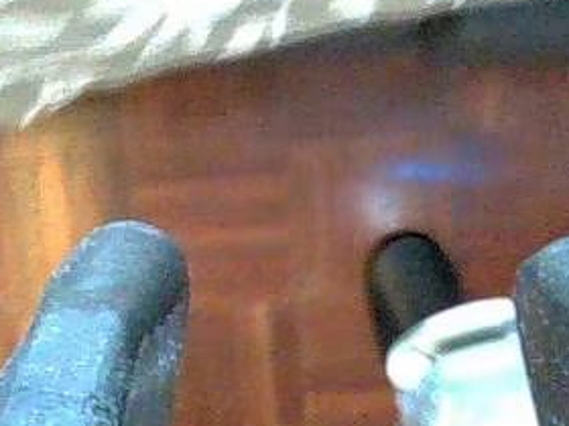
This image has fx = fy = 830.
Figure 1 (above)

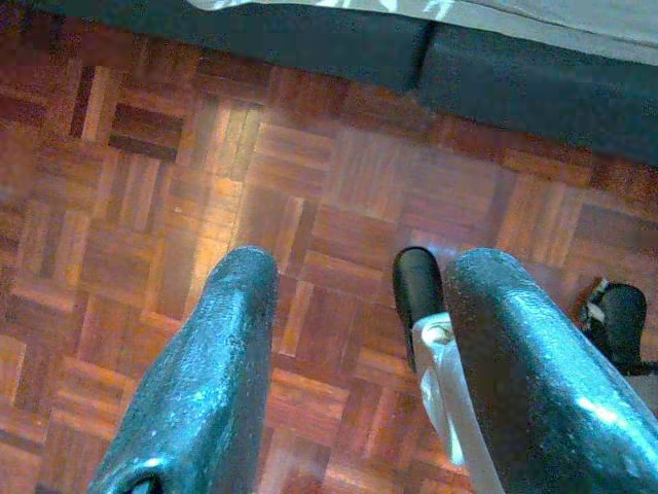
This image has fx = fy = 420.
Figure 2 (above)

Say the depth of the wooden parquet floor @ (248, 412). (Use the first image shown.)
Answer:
69.3 cm
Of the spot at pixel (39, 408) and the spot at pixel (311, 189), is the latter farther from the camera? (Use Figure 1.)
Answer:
Yes
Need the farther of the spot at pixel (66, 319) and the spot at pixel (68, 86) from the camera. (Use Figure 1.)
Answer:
The spot at pixel (68, 86)
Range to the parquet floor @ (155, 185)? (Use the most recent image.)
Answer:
72.1 cm
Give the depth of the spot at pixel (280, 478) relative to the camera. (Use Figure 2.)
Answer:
72.7 cm
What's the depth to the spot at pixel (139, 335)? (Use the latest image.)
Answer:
74.1 cm
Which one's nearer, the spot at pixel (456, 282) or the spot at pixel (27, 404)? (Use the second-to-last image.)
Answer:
The spot at pixel (27, 404)
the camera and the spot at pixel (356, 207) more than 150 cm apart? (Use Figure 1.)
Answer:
No
